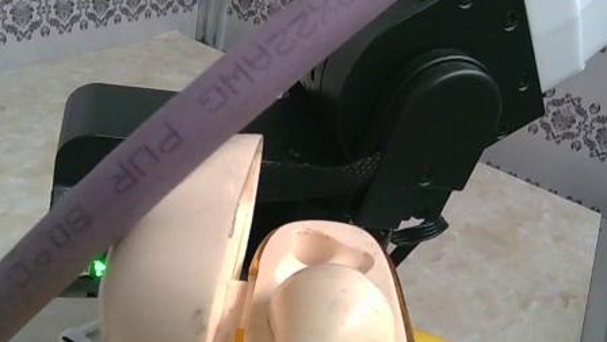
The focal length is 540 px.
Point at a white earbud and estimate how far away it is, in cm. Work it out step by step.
Pixel: (331, 315)
Opposite edges: (275, 339), (394, 329)
Span in pixels = sqrt((394 - 275)^2 + (339 - 329)^2) = 119 px
Actual span ≈ 1.4 cm
Depth = focal length * actual span / span in pixels = 540 * 1.4 / 119 = 6.4 cm
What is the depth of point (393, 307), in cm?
7.0
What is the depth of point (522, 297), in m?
0.487
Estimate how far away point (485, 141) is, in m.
0.156
